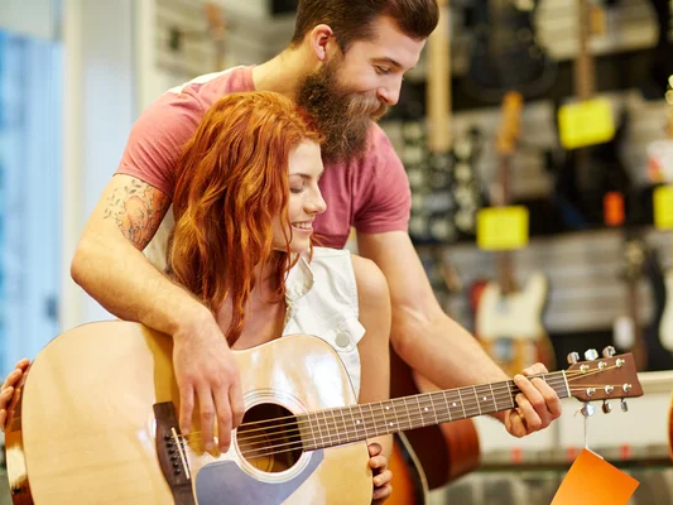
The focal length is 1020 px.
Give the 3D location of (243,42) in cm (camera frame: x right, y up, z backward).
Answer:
(-53, 118, -577)

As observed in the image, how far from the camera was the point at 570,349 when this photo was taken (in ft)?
16.9

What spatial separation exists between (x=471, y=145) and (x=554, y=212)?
1.81ft

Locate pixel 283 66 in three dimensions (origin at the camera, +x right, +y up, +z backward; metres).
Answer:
(-0.11, 0.39, -2.14)

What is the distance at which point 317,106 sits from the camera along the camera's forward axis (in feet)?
6.79

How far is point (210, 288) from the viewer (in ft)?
5.98

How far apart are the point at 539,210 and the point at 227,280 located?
3736 millimetres

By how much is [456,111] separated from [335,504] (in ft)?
13.8

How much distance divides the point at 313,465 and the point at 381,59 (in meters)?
0.83

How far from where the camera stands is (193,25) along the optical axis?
5.27 meters

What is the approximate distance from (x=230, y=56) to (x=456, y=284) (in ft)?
5.70

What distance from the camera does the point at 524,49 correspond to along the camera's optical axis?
5190 mm

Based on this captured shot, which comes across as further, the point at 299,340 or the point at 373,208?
the point at 373,208

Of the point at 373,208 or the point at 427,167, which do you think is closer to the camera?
the point at 373,208

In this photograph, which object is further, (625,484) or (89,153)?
(89,153)

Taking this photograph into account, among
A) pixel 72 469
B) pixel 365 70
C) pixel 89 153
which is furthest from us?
pixel 89 153

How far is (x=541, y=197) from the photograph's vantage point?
534 centimetres

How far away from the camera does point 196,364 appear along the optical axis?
1.58 m

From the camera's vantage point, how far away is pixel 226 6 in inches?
219

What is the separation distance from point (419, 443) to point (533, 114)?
3.34m

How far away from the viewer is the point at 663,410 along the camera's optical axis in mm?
2873

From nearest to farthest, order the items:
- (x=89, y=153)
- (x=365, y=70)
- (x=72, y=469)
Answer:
1. (x=72, y=469)
2. (x=365, y=70)
3. (x=89, y=153)

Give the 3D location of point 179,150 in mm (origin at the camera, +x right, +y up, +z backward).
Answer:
(-299, 194, -1952)
